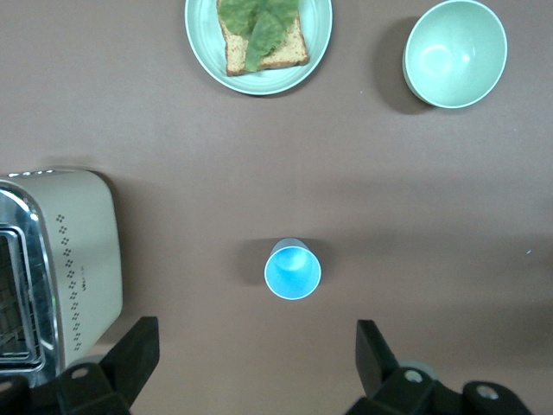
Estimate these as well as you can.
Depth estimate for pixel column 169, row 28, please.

472 mm

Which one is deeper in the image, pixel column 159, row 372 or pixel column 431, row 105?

pixel column 159, row 372

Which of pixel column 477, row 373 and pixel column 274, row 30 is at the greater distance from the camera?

pixel column 477, row 373

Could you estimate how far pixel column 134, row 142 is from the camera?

500 mm

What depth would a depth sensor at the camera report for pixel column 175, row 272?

541 mm

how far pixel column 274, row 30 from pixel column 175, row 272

387 mm

